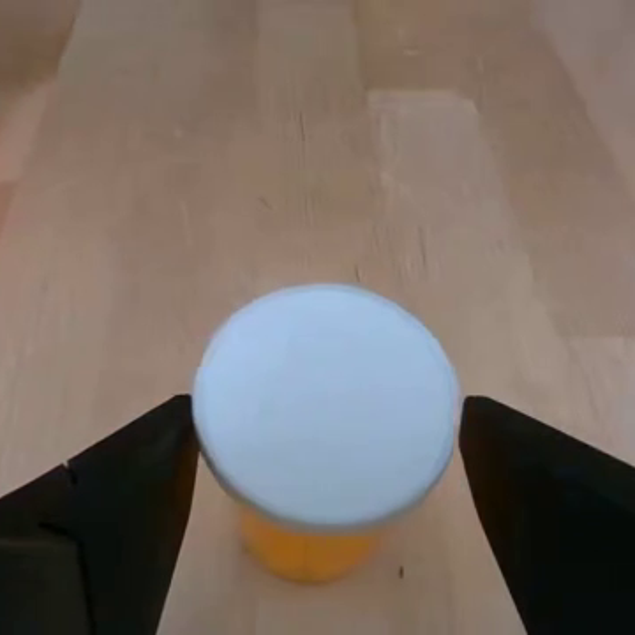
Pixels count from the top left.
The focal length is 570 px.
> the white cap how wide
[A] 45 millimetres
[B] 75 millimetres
A
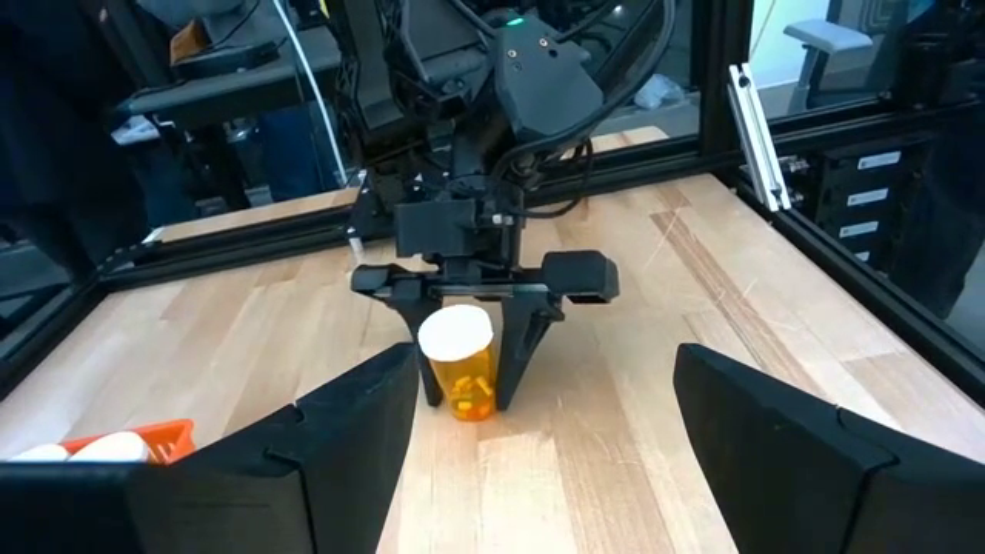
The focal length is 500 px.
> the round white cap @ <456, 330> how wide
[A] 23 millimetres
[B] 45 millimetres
B
